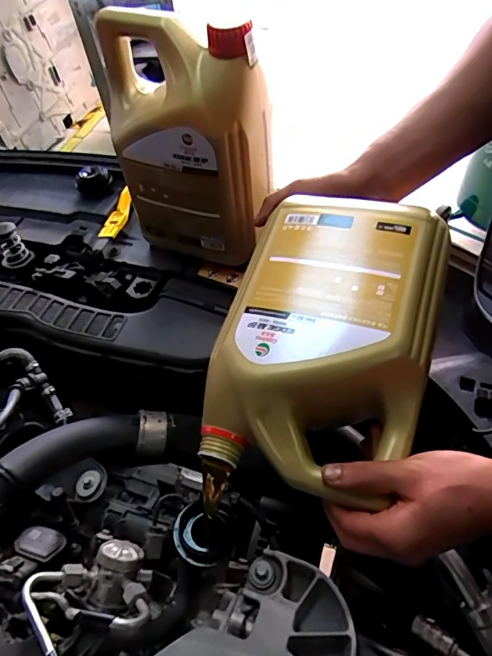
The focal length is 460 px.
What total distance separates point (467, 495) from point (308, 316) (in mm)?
174

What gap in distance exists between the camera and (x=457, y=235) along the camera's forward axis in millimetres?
1885

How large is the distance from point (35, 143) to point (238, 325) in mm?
2551

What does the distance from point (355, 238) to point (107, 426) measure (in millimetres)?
363

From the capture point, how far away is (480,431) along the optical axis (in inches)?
18.10

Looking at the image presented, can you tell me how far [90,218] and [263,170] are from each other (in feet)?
1.02

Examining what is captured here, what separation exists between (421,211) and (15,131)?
8.200 ft

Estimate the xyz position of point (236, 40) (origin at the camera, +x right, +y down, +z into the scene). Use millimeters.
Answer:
(-9, -264, 419)

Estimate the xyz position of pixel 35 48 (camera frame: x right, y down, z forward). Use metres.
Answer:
(-1.082, -1.442, 2.348)

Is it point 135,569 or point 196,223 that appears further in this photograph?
point 196,223

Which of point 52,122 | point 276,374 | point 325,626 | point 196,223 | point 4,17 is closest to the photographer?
point 276,374

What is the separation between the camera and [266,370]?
362mm

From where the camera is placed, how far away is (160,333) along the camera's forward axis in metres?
0.59

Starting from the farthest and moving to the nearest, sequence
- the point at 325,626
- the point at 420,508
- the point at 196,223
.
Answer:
the point at 196,223 → the point at 325,626 → the point at 420,508

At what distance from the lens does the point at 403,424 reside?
0.36m

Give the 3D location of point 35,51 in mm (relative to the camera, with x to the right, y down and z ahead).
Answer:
(-1085, -1427, 2346)

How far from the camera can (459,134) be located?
43.4cm

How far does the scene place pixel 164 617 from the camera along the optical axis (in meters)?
0.41

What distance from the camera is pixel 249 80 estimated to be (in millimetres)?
448

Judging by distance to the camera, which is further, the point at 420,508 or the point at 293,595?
the point at 293,595

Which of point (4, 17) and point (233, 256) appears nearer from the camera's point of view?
point (233, 256)

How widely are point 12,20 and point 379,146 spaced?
253.2 cm

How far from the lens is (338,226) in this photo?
1.390 ft
